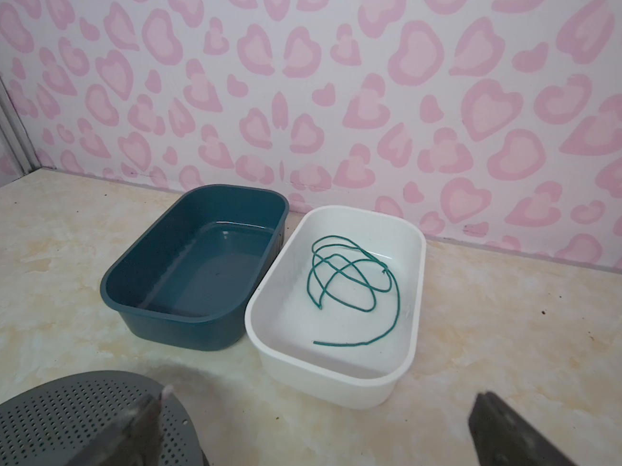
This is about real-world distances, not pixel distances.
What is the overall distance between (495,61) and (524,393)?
0.364 meters

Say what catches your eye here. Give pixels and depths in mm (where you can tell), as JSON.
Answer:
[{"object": "white tub", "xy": [326, 384], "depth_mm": 276}, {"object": "green cable", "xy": [344, 269]}]

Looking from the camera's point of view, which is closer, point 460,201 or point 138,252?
point 138,252

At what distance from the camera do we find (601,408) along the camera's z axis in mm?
309

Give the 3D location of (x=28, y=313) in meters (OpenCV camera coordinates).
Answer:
(-0.343, 0.091, 0.396)

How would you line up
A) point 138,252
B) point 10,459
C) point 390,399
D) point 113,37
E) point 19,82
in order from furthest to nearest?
point 19,82
point 113,37
point 138,252
point 390,399
point 10,459

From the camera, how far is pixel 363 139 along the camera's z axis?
0.499 meters

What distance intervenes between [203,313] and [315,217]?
0.611 ft

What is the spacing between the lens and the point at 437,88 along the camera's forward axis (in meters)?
0.434

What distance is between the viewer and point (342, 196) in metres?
0.561

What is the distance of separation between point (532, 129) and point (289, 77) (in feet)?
1.136

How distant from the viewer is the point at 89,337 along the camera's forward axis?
14.57 inches

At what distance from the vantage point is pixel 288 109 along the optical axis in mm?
509

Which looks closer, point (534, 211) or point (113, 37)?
point (534, 211)

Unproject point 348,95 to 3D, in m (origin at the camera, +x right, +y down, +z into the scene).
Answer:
(0.056, -0.190, 0.472)

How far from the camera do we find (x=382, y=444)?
285 mm

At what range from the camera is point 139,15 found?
50.0cm

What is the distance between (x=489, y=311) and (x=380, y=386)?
0.729 feet
